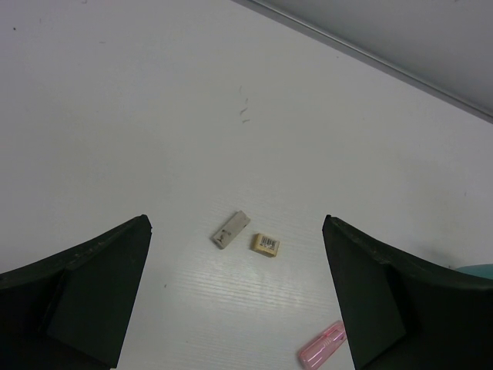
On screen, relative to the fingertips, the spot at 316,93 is higher.
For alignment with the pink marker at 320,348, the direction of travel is right.
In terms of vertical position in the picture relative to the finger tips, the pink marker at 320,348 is further down.
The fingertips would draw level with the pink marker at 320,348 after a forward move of 6 millimetres.
